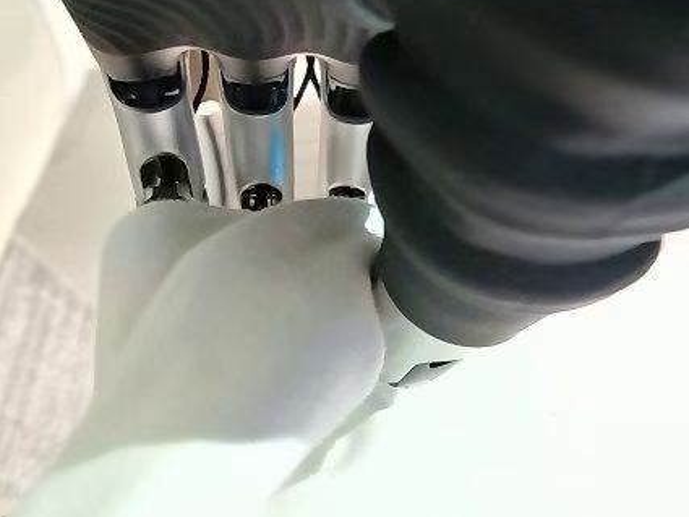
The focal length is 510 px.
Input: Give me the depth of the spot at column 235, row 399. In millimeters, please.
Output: Roughly 88 mm from the viewpoint.
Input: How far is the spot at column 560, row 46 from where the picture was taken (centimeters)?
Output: Approximately 4.8 cm.
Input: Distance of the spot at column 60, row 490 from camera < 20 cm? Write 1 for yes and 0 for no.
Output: 1
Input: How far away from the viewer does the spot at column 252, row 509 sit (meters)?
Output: The camera is 0.091 m from the spot at column 252, row 509.
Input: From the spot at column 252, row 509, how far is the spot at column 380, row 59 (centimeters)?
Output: I get 7.9 cm.
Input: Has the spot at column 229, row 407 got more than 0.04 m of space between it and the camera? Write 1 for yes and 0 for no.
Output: 1
